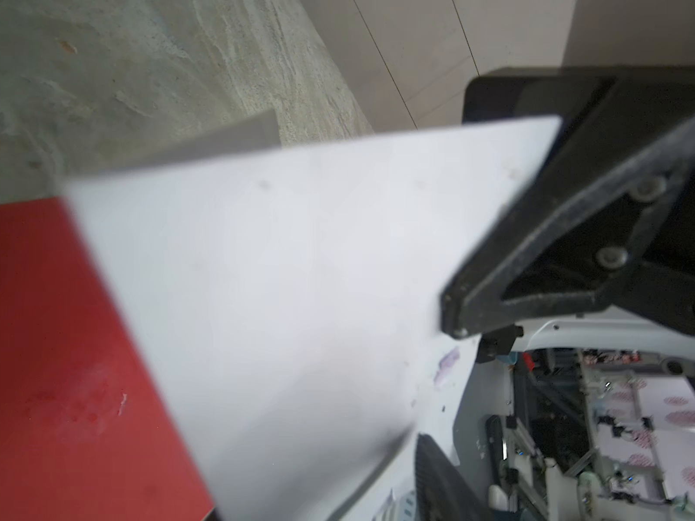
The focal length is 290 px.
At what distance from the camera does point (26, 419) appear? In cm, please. About 14.9cm
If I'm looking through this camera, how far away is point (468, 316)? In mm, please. About 70mm
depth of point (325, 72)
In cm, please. About 45.2cm
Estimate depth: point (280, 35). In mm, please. About 392mm
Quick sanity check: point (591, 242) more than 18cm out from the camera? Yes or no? No
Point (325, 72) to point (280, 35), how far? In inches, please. About 3.1in
